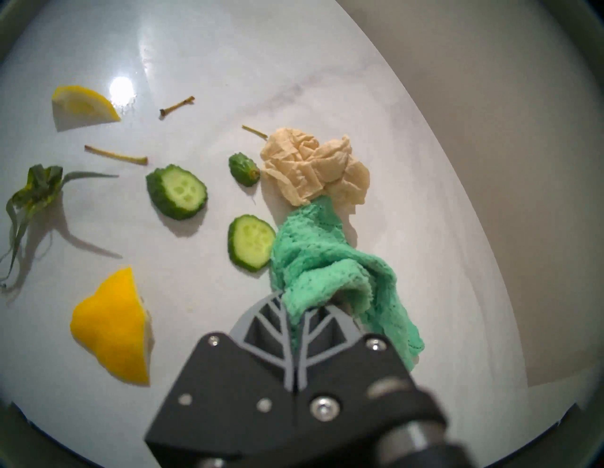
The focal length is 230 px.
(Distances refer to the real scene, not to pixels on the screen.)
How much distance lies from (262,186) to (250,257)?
0.164 ft

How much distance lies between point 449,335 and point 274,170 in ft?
0.82

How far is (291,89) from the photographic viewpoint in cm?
21.4

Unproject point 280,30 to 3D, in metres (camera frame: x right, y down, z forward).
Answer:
(-0.024, -0.261, 0.263)

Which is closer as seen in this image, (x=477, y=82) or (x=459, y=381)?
(x=459, y=381)

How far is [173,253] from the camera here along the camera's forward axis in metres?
0.10

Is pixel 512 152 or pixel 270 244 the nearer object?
pixel 270 244

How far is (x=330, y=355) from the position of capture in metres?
0.07

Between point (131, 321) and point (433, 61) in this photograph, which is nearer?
point (131, 321)

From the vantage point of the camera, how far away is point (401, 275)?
207 mm

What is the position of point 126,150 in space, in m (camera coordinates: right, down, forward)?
(-0.083, -0.039, 0.100)

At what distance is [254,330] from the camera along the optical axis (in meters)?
0.08

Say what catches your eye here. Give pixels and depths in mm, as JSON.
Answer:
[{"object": "teal-green cloth", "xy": [324, 261], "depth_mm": 114}, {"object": "beige paper wad", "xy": [313, 170], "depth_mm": 139}, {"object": "cucumber slice", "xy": [251, 242], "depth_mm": 121}]

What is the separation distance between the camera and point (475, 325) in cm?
28.9

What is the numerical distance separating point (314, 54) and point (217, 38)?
165 millimetres

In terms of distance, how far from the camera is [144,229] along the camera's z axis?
0.09m

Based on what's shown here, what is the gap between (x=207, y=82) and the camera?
0.490 ft

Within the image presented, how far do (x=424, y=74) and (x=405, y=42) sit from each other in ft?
0.48
